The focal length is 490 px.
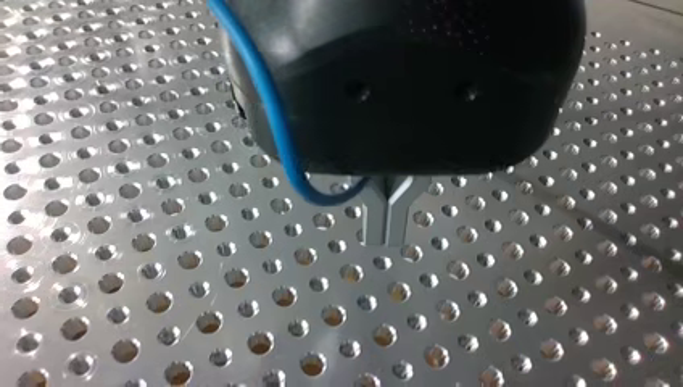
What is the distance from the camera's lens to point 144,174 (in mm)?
215

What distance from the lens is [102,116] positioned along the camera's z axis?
23.4 cm

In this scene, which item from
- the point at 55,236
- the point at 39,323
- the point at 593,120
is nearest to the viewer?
the point at 39,323

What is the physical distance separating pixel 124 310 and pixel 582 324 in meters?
0.173

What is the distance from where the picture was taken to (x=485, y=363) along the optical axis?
17.9 cm

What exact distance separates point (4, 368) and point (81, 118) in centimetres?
11.9

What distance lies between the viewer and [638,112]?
0.935 feet

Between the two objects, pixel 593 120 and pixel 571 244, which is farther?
pixel 593 120

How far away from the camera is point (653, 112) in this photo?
287mm

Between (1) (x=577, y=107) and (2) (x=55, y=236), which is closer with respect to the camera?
(2) (x=55, y=236)

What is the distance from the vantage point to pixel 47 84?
0.244 metres

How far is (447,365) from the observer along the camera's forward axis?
17.7cm

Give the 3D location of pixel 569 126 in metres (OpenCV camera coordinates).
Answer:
(0.125, -0.043, 0.274)

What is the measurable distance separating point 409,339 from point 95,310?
113mm

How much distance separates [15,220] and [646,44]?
38.5cm

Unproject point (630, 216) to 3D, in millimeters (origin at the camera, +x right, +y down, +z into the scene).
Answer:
(134, 6, 232)

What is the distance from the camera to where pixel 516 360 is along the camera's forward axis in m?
0.182
